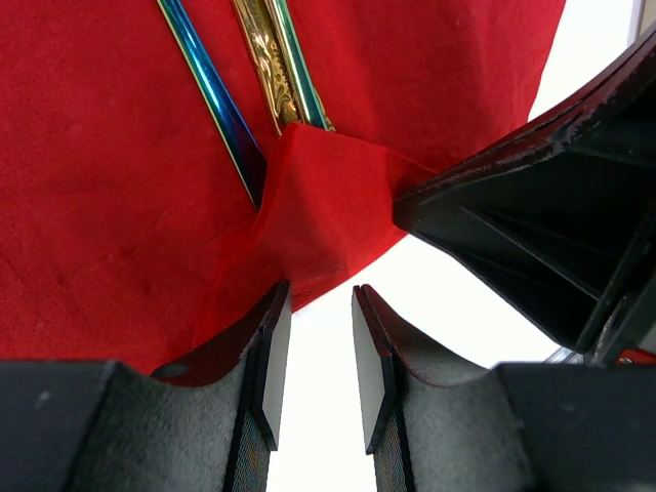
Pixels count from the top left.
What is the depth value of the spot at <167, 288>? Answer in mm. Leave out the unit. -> 133
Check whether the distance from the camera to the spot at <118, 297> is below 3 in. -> no
